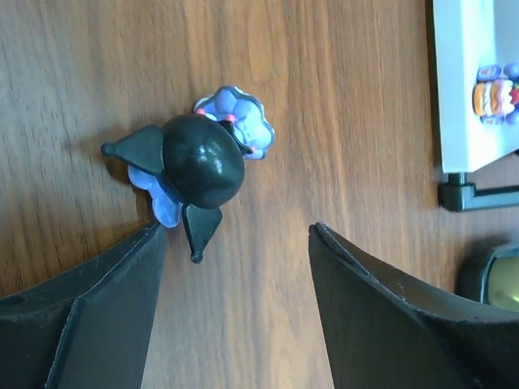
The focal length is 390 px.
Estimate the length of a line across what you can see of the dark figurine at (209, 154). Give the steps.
Physical size ≈ 5.4 cm
Edge pixels: (152, 203), (262, 110)
Size in pixels = √((262 − 152)² + (203 − 110)²) = 144 px
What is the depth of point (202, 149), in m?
0.13
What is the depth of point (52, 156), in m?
0.13
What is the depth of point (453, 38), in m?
0.29
